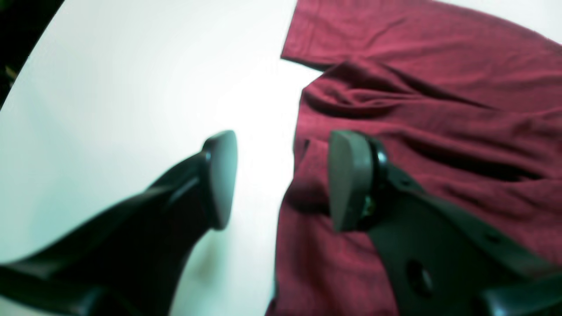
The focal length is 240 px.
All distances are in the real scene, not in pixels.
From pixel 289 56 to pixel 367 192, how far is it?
6.00 inches

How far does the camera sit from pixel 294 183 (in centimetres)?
15.8

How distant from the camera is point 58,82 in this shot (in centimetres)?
19.3

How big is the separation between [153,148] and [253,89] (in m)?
0.086

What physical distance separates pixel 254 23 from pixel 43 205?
211 millimetres

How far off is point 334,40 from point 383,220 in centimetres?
17.3

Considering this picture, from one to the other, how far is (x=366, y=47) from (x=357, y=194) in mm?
164

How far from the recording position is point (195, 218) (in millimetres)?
83

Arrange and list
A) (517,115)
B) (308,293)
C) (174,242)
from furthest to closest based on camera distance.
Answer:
(517,115)
(308,293)
(174,242)

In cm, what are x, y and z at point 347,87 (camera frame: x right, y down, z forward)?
(4.8, -5.7, 18.7)

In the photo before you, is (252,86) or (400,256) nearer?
(400,256)

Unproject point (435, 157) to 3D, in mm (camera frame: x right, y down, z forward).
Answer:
(103, -2, 164)

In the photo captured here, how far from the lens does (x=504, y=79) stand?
7.34 inches

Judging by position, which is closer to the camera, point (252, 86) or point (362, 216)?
point (362, 216)

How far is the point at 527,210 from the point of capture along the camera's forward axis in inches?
5.87

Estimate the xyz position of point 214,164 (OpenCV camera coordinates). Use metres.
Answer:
(-0.027, 0.001, 0.089)

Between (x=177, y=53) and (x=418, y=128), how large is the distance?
202 millimetres

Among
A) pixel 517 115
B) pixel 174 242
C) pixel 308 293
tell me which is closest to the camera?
pixel 174 242

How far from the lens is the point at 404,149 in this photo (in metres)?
0.167

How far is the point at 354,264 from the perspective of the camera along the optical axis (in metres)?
0.138

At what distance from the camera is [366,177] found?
0.082 meters

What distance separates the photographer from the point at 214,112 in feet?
0.596

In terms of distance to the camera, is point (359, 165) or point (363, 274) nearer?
point (359, 165)
